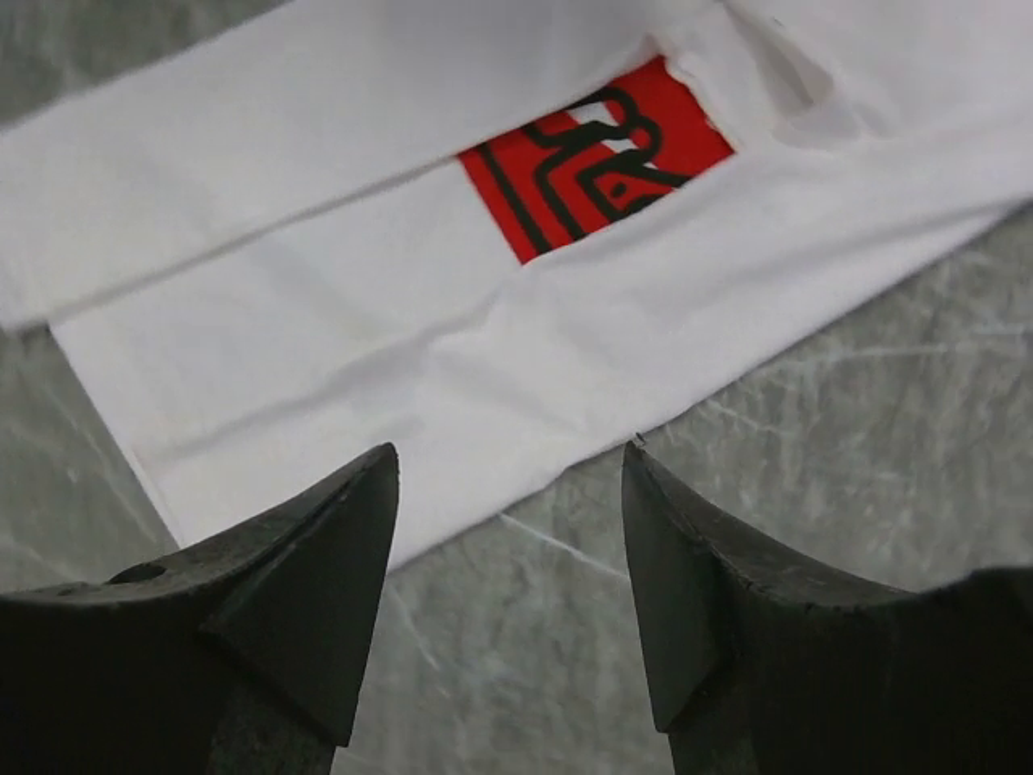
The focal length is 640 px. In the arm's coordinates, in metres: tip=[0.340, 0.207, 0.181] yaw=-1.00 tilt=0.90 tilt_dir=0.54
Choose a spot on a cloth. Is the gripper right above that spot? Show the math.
Cloth: pixel (384, 318)
Where the gripper would land: (507, 430)
Offset right in the image: about -0.062 m
Offset up in the image: about 0.055 m
Image right, in the arm's axes = (cos(yaw), sin(yaw)) = (cos(-1.00), sin(-1.00)) = (0.540, -0.841)
Image up, in the arm's axes = (-sin(yaw), cos(yaw)) = (0.841, 0.540)
Move = offset right * image right + offset up * image up = -0.062 * (0.540, -0.841) + 0.055 * (0.841, 0.540) = (0.013, 0.082) m
Target = tip + move = (0.340, 0.207) + (0.013, 0.082) = (0.353, 0.289) m
Distance to move = sqrt(0.013^2 + 0.082^2) = 0.083 m
Lined up (within 0.02 m)? 0.083 >= 0.02, so no
